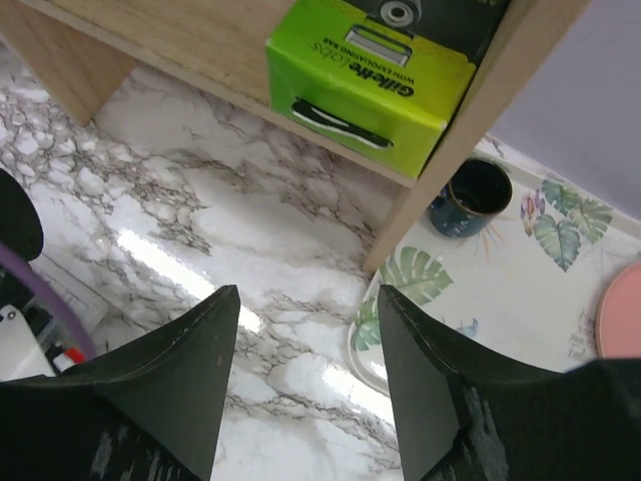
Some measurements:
For a person standing where the camera is and facing the same way, which hand, right or left, is nearer to the shelf board at (207,42)? Format: JSON
Answer: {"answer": "left"}
Suppose I mirror this picture across its horizontal axis. Would the shelf board at (207,42) then appear on the right or left? Format: JSON
Answer: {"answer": "left"}
